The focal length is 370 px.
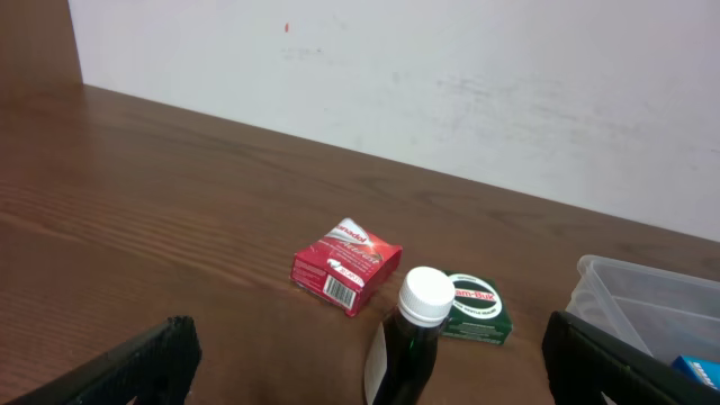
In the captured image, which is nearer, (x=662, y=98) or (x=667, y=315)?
(x=667, y=315)

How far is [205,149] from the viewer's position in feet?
1.72

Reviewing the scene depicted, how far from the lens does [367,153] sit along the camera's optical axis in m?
0.62

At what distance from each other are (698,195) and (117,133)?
888mm

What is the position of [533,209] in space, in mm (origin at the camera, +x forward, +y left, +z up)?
(580, -271, -10)

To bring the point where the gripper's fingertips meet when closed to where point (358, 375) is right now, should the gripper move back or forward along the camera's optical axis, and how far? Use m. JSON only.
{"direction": "forward", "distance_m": 0.180}

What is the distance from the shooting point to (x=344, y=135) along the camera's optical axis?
0.61 metres

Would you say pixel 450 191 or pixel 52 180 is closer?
pixel 52 180

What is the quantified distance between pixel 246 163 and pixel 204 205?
11.8cm

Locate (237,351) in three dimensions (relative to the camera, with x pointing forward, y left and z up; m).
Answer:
(0.270, 0.093, -0.110)

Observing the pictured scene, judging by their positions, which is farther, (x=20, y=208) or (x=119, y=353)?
(x=20, y=208)

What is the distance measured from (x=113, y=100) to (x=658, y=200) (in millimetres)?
913

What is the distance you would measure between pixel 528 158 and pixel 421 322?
471 mm

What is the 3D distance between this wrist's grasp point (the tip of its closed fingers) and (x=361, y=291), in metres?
0.22

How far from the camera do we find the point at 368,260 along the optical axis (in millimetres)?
331

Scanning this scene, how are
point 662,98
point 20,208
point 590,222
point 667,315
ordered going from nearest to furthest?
point 667,315, point 20,208, point 662,98, point 590,222

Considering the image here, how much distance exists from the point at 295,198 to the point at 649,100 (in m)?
0.52

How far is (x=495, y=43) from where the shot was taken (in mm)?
512

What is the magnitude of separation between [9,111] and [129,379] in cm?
63.4

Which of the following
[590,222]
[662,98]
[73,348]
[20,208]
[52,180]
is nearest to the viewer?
[73,348]

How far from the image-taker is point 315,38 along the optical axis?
1.786 ft

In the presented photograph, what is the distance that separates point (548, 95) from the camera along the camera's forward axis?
535 millimetres

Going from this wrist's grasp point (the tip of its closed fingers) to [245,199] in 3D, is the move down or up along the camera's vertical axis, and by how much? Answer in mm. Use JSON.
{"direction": "up", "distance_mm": 38}

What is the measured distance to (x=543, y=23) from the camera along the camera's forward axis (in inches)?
19.33

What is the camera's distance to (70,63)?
60.3cm

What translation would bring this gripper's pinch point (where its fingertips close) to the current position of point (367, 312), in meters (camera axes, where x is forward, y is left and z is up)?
(0.234, -0.005, -0.064)

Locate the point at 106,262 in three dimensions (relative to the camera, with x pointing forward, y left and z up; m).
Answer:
(0.314, 0.223, -0.051)
